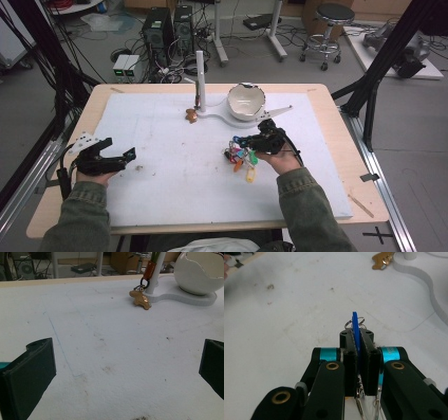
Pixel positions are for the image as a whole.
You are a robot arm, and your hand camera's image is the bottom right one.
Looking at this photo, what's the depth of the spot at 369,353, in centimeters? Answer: 8.0
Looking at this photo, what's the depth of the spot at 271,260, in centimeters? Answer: 42.1
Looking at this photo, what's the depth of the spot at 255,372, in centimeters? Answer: 24.0
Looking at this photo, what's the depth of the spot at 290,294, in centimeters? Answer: 32.0
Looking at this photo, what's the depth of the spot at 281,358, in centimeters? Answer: 24.1
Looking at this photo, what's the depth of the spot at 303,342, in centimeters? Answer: 24.6
